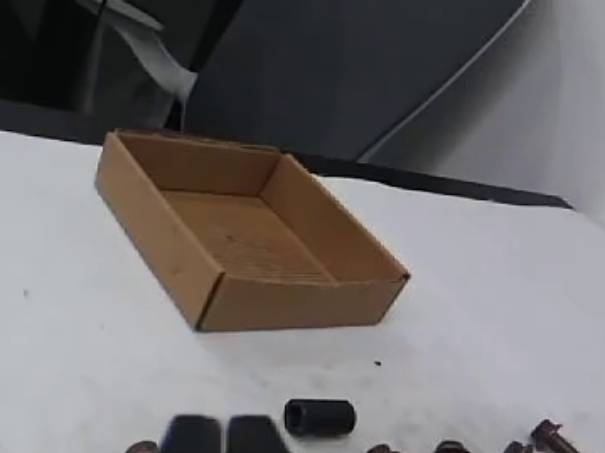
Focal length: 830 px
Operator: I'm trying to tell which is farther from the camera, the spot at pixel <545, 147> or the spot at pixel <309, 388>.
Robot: the spot at pixel <545, 147>
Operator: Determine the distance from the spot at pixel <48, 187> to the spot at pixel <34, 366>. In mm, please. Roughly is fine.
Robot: 170 millimetres
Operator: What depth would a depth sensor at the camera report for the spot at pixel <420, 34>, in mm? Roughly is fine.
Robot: 1073 millimetres
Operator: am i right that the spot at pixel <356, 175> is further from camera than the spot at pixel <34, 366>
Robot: yes
